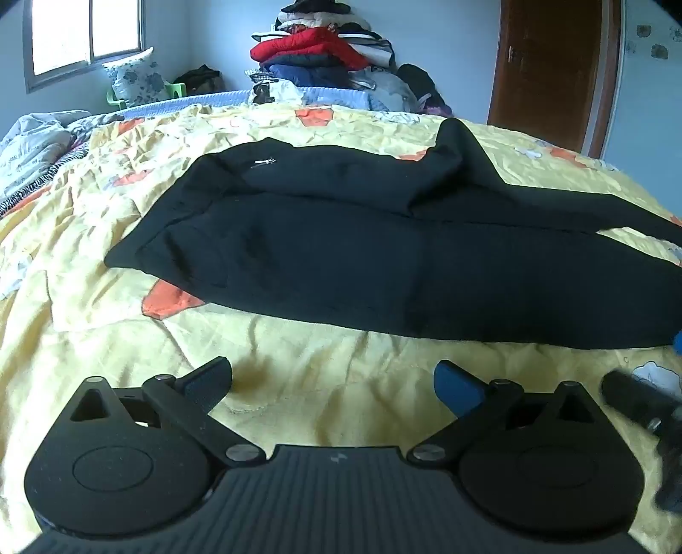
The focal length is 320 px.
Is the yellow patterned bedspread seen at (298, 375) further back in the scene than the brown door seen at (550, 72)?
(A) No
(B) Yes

A

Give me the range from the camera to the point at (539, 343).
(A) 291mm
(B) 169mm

B

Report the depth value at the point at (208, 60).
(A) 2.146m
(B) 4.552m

A

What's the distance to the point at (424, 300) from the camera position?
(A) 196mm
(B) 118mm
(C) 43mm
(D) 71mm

A

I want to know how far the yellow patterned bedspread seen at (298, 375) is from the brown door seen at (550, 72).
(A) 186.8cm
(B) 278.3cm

B

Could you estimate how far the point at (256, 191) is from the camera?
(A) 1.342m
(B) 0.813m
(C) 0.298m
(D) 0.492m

C

